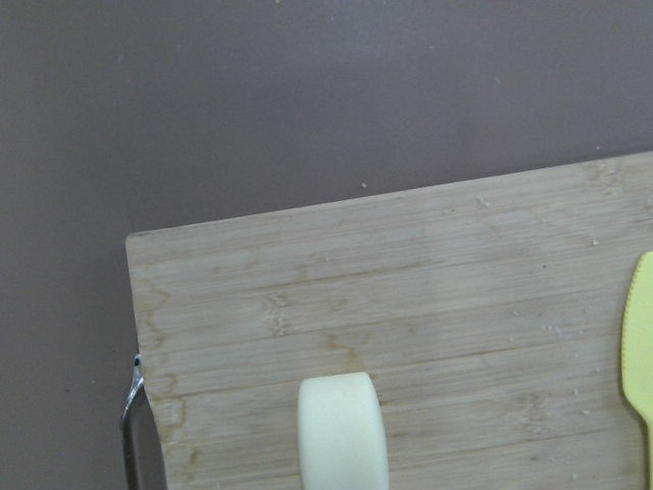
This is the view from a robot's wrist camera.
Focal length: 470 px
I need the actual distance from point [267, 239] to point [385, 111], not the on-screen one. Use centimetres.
Around 9.7 centimetres.
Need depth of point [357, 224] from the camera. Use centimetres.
I'd say 24.0 centimetres.
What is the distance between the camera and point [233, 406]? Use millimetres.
That's 235 millimetres.
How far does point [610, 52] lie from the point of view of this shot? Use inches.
The depth is 10.2 inches.
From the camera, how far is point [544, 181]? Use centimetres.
About 23.8 centimetres from the camera.
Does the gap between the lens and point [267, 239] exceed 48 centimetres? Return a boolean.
False
